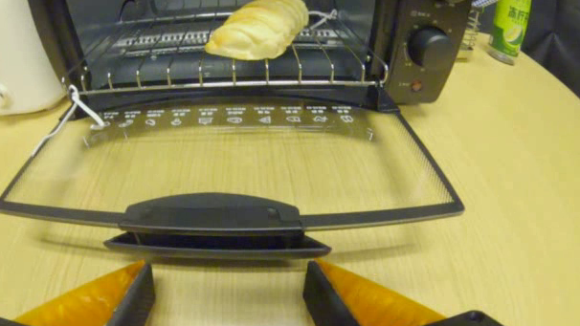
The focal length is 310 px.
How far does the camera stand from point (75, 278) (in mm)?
136

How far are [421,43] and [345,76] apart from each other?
0.074m

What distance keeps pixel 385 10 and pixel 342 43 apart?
0.286 ft

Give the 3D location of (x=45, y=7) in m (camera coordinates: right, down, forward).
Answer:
(-0.169, -0.132, 0.146)

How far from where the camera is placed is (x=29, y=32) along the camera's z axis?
17.7 centimetres

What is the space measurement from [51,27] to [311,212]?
0.241 meters

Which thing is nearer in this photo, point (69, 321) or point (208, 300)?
point (69, 321)

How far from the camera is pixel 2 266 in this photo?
128 millimetres

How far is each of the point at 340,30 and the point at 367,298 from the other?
0.281 m

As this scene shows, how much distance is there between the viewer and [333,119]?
0.251 meters

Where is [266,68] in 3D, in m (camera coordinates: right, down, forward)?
(-0.016, -0.085, 0.236)

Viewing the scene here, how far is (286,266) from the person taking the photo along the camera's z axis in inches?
6.29

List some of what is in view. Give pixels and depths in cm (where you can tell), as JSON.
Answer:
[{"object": "toaster oven", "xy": [241, 10]}, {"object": "white toaster", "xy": [5, 50], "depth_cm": 17.4}, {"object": "wooden table", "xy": [528, 201]}, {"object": "bottle", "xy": [509, 14]}]

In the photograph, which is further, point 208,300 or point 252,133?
point 252,133

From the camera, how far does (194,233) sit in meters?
0.123

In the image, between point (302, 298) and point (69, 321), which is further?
point (302, 298)

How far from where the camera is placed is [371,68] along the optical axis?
23.4cm

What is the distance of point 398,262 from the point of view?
6.47 inches
